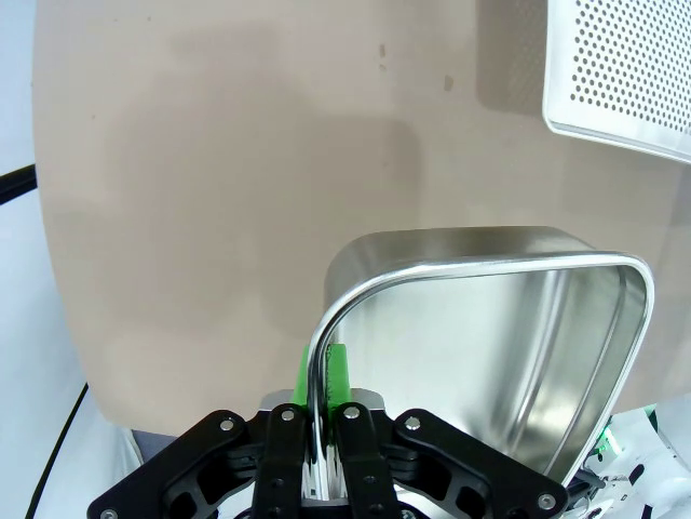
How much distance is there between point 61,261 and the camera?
1.079 feet

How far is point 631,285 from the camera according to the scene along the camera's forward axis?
0.136 metres

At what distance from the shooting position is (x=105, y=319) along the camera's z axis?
1.171 feet

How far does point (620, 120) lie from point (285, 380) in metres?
0.418

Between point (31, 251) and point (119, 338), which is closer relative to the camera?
point (119, 338)

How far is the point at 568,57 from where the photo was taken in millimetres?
254

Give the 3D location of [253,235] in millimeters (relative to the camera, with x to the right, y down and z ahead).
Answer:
(-72, -28, 331)

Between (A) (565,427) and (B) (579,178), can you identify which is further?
(B) (579,178)

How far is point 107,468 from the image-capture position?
4.654 feet

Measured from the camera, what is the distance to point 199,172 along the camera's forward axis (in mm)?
307

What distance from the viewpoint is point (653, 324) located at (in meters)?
0.405

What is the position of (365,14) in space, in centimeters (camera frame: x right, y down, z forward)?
(2.2, -19.8, 26.3)

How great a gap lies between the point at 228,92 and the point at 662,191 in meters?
0.463

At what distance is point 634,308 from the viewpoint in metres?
0.133

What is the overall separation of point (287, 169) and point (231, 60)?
0.101m

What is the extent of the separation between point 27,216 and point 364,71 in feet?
3.143

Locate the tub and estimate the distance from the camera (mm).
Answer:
[487,357], 188 mm

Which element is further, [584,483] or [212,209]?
[584,483]
